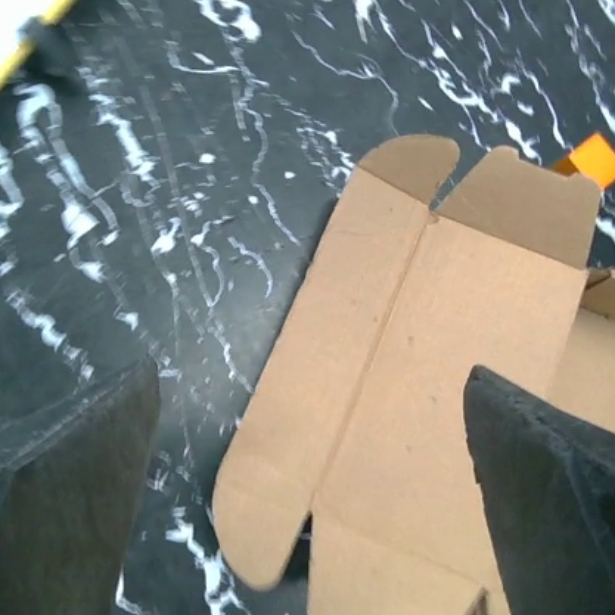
To get the plain brown paper box at (416, 294) more centred, should the arm rotate the camera a bit right?
Answer: yes
Relative to the small orange block at (593, 160), is a leftward gripper move in the camera view a move away from or toward it?
Answer: away from
